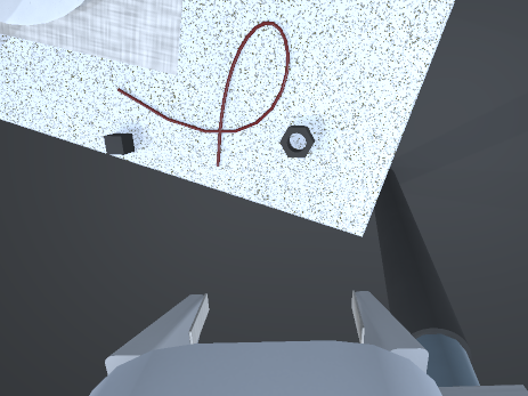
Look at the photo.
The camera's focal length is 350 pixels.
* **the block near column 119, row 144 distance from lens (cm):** 38.9
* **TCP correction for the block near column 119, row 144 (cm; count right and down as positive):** -19.4, -1.1
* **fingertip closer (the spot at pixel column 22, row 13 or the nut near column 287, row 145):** nut near column 287, row 145
